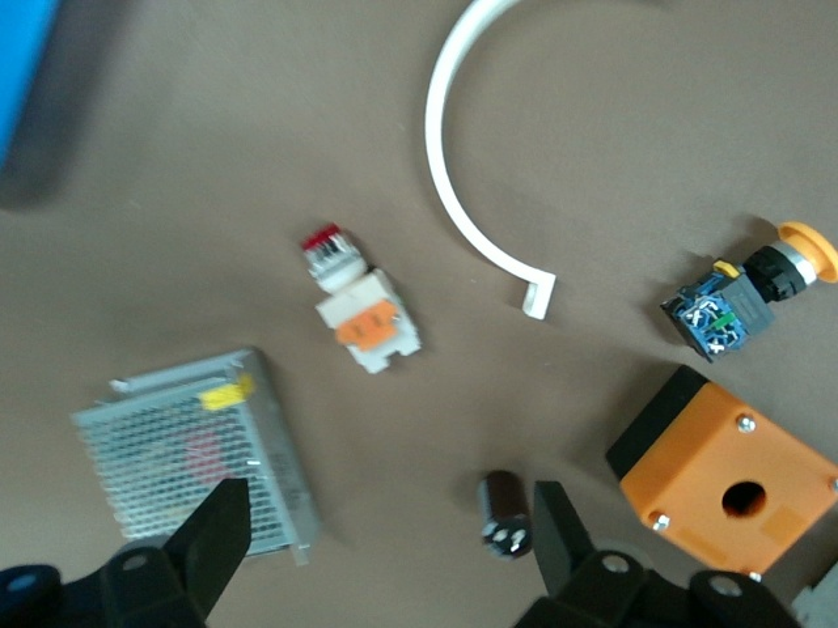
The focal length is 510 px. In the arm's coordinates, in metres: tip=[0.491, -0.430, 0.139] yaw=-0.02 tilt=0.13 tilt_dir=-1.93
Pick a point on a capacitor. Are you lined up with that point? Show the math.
Capacitor: pixel (506, 514)
Going straight down, the gripper lands at: (416, 373)
Offset right in the picture ≈ 0.050 m
Offset up in the picture ≈ -0.069 m
Picture right, in the arm's axes = (cos(yaw), sin(yaw)) = (cos(-0.02), sin(-0.02)) = (1.000, -0.020)
Picture up, in the arm's axes = (-sin(yaw), cos(yaw)) = (0.020, 1.000)
Move = offset right × picture right + offset up × picture up = 0.050 × (1.000, -0.020) + (-0.069) × (0.020, 1.000) = (0.049, -0.070) m
New position = tip + move = (0.491, -0.430) + (0.049, -0.070) = (0.540, -0.500) m
Length of the move = √(0.049² + (-0.070)²) = 0.085 m
Lined up (within 0.02 m)? 0.085 ≥ 0.02, so no
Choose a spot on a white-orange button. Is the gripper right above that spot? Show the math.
White-orange button: pixel (362, 318)
Going straight down, the gripper lands at: (416, 373)
Offset right in the picture ≈ -0.026 m
Offset up in the picture ≈ 0.040 m
Picture right, in the arm's axes = (cos(yaw), sin(yaw)) = (cos(-0.02), sin(-0.02)) = (1.000, -0.020)
Picture up, in the arm's axes = (-sin(yaw), cos(yaw)) = (0.020, 1.000)
Move = offset right × picture right + offset up × picture up = -0.026 × (1.000, -0.020) + 0.040 × (0.020, 1.000) = (-0.025, 0.041) m
New position = tip + move = (0.491, -0.430) + (-0.025, 0.041) = (0.466, -0.389) m
Length of the move = √((-0.025)² + 0.041²) = 0.048 m
Lined up (within 0.02 m)? 0.048 ≥ 0.02, so no
